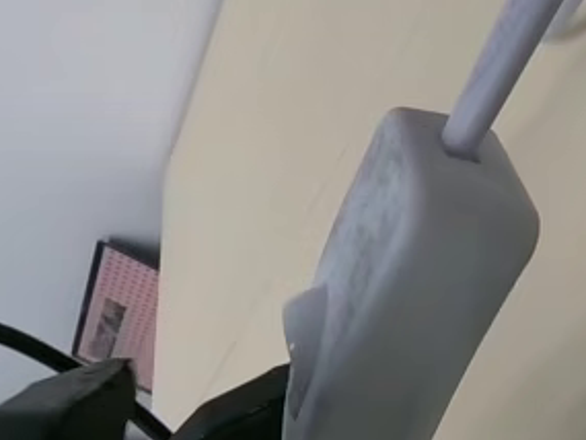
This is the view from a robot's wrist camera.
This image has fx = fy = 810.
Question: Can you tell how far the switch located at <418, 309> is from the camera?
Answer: 3.4 inches

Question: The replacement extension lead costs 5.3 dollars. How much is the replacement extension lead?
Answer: 5.3 dollars

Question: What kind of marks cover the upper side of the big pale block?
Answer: Grayish smudges and scuffs

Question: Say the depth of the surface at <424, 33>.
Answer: 12.2 inches

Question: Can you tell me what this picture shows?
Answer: A close-up of a whitish plastic block with a thick cord coming out of its end, over a cream-colored surface, with black objects and a pink panel at the lower left.

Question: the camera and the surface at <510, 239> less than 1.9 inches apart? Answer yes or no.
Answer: No

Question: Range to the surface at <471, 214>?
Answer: 3.2 inches

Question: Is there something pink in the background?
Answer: Yes, there is a pink panel with a dark edge at the lower left.

